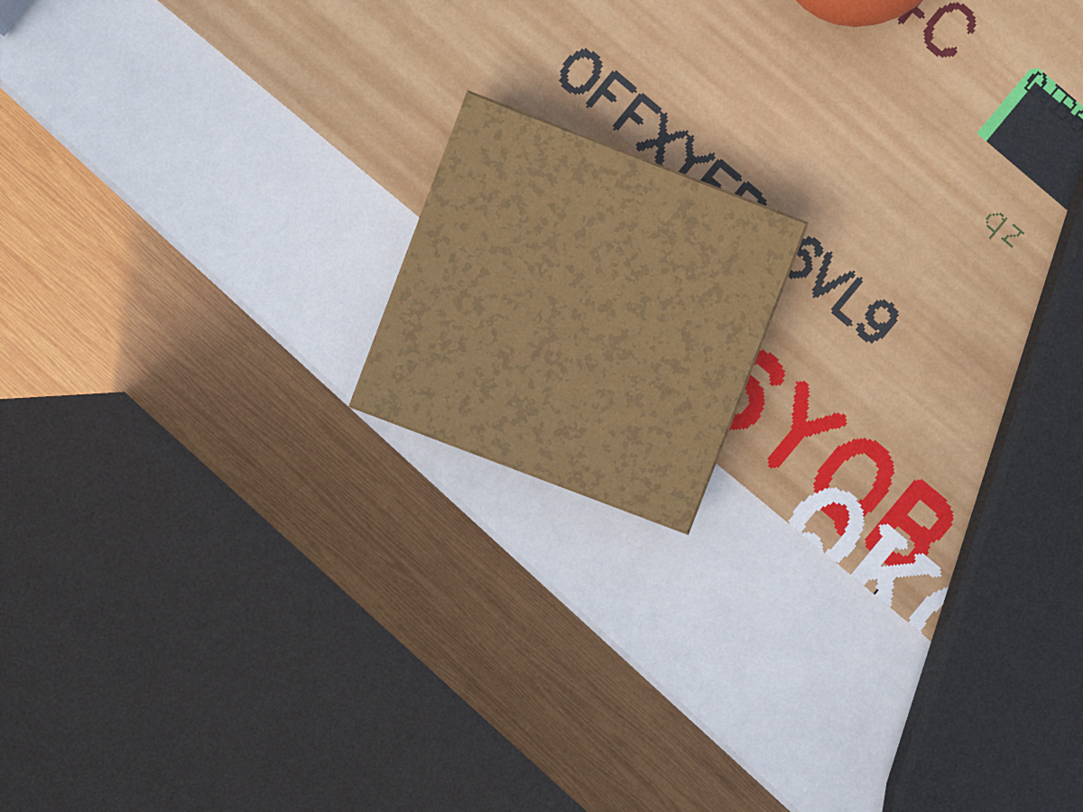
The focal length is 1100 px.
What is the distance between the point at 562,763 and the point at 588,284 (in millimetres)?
966

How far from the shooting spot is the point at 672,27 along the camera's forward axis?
28.1 centimetres

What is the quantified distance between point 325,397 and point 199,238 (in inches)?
33.46

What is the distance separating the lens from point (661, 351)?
259 mm

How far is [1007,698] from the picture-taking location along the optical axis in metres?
0.279

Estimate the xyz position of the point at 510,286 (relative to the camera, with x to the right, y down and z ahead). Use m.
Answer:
(-0.007, -0.028, 0.258)

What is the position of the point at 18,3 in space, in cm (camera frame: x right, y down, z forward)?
(-13.0, -10.0, 27.3)

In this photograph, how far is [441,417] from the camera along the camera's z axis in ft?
0.848

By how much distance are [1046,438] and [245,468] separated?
948 mm

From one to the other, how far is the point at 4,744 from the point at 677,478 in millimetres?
399

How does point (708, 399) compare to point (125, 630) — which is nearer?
point (708, 399)

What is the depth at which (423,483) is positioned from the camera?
44.31 inches

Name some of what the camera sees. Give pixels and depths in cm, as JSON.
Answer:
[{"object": "box", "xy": [578, 313], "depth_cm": 25.8}]

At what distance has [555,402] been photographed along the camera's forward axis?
259mm

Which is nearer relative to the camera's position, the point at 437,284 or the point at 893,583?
the point at 437,284

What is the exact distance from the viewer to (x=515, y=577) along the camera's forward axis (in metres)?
1.131

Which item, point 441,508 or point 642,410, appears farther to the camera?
point 441,508

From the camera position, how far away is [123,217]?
111.0 centimetres
